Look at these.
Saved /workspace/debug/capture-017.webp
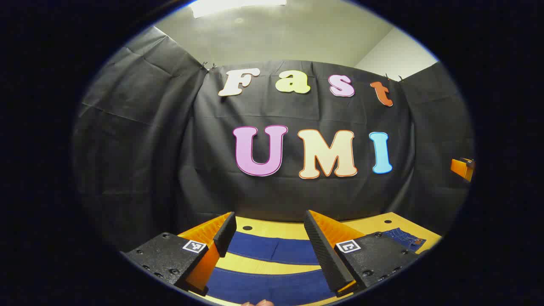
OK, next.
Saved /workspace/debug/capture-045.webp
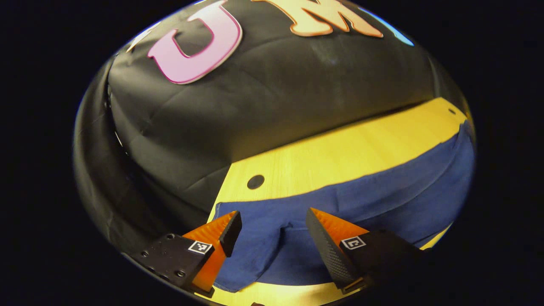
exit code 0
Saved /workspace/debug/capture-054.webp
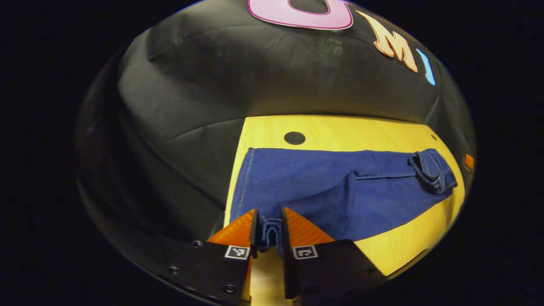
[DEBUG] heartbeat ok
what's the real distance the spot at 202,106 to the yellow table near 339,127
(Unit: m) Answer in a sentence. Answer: My estimate is 0.445 meters.
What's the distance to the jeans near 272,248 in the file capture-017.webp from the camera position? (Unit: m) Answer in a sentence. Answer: The jeans near 272,248 in the file capture-017.webp sits about 0.463 meters away.
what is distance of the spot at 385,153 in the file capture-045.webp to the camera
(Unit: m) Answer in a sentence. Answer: Its depth is about 0.237 meters.
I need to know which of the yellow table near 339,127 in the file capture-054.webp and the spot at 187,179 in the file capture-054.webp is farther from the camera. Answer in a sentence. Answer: The spot at 187,179 in the file capture-054.webp is deeper.
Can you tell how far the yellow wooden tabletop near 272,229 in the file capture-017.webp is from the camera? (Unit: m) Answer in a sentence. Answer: The depth is 0.668 meters.
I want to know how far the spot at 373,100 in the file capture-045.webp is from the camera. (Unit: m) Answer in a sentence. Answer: It's about 0.284 meters away.
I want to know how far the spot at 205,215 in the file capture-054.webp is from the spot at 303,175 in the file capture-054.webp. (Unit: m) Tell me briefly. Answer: 0.489 meters or so.
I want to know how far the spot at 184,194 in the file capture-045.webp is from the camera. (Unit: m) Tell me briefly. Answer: Depth: 0.597 meters.
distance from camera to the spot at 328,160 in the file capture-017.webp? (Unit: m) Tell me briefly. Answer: 0.726 meters, roughly.
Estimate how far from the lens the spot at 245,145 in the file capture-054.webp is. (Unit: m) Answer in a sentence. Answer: I'd estimate 0.340 meters.
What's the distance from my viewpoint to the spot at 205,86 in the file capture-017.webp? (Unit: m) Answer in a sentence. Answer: I'd estimate 0.879 meters.
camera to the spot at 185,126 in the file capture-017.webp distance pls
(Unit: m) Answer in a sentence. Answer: The camera is 0.845 meters from the spot at 185,126 in the file capture-017.webp.
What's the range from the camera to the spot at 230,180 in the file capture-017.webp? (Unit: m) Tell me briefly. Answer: Roughly 0.784 meters.
